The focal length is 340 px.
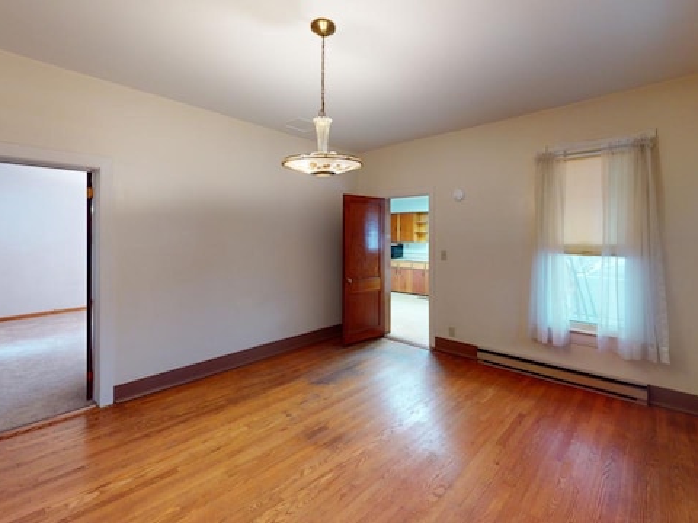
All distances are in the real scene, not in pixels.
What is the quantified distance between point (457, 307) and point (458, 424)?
1.77 m

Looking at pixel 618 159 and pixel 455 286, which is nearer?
pixel 618 159

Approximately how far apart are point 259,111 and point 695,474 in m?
4.44

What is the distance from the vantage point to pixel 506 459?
2128 millimetres

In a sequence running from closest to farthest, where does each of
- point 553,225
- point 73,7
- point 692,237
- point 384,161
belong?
point 73,7 < point 692,237 < point 553,225 < point 384,161

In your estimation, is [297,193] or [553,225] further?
[297,193]

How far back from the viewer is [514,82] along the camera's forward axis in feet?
9.01

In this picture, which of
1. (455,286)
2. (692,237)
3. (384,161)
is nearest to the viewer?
(692,237)

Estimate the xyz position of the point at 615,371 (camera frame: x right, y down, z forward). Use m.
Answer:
(2.46, 1.01, 2.97)

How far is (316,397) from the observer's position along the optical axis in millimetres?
3106

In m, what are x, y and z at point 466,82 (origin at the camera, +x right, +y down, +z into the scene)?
(0.99, -1.51, 2.78)

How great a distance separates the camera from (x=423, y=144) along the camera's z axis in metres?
4.37

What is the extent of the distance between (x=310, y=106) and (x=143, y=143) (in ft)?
5.14

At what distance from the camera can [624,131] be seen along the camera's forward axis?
2859 mm

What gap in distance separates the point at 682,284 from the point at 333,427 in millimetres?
3059

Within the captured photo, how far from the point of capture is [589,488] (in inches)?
72.7

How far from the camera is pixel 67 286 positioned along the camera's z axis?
22.9ft

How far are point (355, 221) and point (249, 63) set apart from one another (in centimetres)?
238

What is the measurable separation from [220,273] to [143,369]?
1.13 meters

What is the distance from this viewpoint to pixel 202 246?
3.61 metres

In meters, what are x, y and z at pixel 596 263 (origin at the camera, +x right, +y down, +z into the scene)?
(2.34, 0.02, 3.04)

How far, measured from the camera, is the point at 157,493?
6.43ft

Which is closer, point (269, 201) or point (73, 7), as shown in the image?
point (73, 7)
